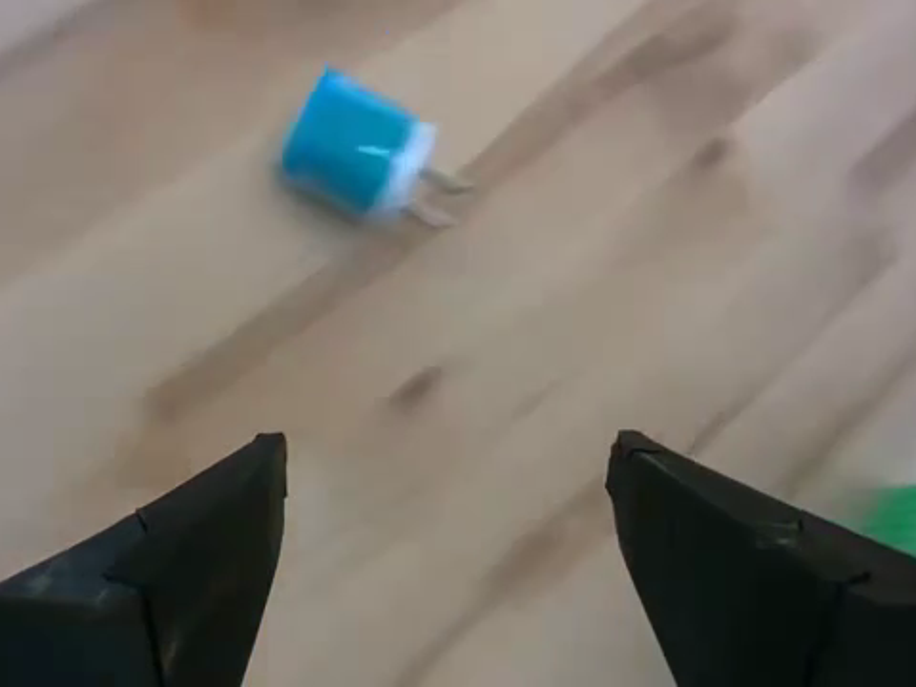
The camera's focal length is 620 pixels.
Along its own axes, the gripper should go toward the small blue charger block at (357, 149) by 2.0cm left and 5.0cm up.
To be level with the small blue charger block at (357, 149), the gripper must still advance 6.8cm.
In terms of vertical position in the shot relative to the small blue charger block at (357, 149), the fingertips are further down.
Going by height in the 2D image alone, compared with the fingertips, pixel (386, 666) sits lower.
